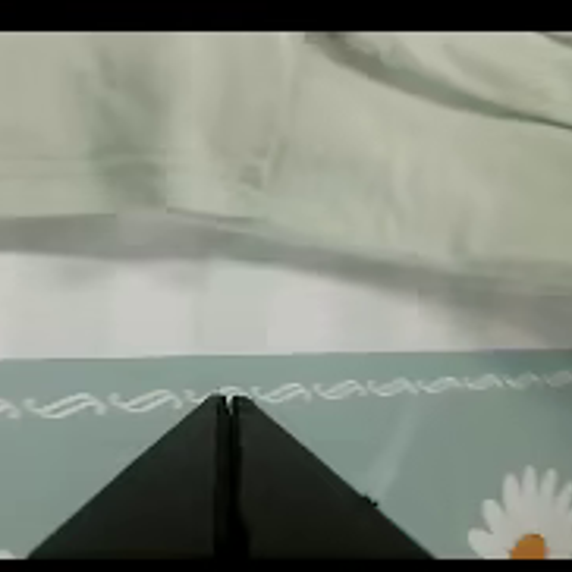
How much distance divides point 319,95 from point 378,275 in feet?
0.303

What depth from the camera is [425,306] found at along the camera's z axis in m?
0.401

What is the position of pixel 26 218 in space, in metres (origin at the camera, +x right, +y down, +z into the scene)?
(-0.098, -0.026, 0.281)

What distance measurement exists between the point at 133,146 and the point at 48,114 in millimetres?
36

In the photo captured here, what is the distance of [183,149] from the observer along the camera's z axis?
0.318m

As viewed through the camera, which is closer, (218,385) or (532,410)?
(218,385)

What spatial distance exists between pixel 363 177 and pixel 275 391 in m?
0.114

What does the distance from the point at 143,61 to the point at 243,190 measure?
0.069m

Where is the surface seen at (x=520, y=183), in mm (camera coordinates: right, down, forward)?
(134, -59, 443)

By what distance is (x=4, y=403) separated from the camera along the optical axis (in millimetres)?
276

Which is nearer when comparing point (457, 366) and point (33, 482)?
point (33, 482)

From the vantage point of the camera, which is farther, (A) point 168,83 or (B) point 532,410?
(B) point 532,410

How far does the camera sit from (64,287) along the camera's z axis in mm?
289

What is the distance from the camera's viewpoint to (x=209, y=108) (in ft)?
1.067

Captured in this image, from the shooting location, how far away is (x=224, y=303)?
1.085 ft

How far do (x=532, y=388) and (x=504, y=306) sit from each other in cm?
5.5

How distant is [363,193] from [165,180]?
10.8cm

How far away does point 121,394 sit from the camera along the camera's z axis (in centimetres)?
30.2

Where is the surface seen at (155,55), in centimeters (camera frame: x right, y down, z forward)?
(-5.4, -9.5, 31.0)

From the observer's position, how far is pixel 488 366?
0.429m

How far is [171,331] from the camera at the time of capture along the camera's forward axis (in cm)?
31.6
